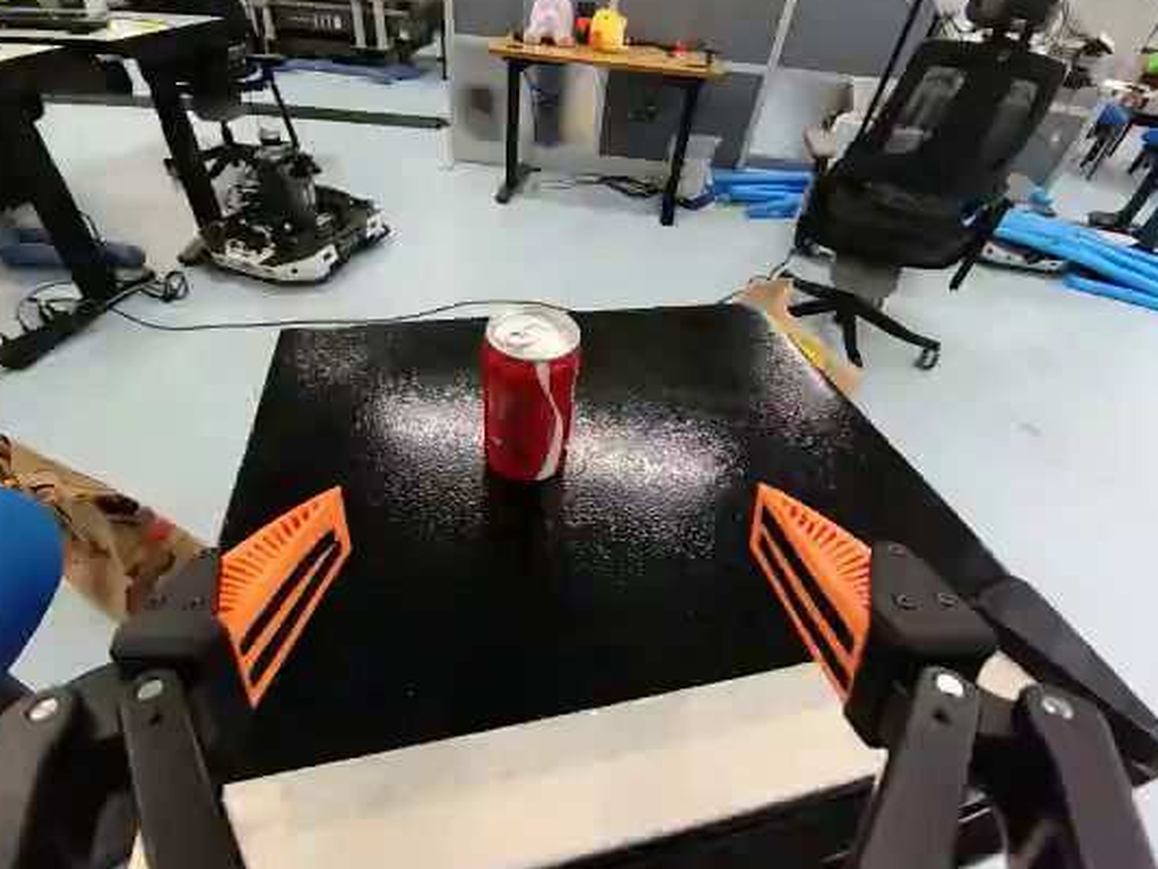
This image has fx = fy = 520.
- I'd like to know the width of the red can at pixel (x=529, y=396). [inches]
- About 2.2 in.
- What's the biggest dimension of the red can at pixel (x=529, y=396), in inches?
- close to 4.6 in
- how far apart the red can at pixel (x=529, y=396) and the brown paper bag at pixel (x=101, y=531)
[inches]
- I get 39.4 in.
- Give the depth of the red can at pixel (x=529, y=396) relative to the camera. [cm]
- Close to 29.6 cm.
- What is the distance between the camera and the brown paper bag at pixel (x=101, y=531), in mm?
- Roughly 891 mm from the viewpoint.
